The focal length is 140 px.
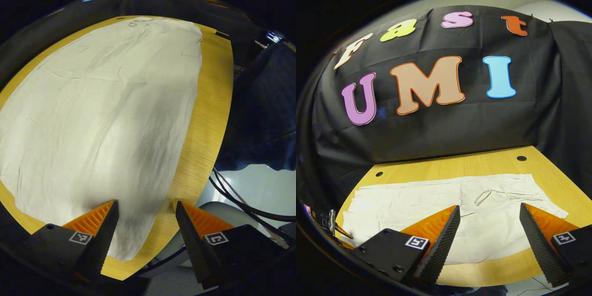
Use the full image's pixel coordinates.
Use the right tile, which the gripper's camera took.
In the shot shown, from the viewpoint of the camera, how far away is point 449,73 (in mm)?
576

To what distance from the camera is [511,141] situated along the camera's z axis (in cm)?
70.2

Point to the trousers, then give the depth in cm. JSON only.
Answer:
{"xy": [429, 205], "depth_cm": 45.3}

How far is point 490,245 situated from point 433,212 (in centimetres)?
22.9

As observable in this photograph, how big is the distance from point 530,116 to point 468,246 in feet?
2.561

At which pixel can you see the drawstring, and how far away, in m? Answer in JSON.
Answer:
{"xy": [485, 195], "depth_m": 0.436}

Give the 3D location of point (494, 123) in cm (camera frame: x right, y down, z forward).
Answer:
(26.6, -15.4, 66.8)

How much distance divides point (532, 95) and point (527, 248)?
824 millimetres

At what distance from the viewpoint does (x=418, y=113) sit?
0.666m

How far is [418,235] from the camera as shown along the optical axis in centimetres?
8.9

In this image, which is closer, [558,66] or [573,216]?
[573,216]

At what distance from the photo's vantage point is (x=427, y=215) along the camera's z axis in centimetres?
40.7

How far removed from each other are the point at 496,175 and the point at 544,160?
0.284 m

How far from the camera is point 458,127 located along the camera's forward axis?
2.264 feet

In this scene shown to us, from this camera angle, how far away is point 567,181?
0.343 meters

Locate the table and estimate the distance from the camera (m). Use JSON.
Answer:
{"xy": [478, 164], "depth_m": 0.645}

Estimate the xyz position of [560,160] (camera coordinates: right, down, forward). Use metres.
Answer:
(0.838, 0.104, 0.683)

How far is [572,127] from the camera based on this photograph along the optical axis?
0.545 m

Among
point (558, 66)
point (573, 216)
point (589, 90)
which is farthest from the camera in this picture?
point (558, 66)

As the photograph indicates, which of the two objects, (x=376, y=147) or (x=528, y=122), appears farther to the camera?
(x=376, y=147)
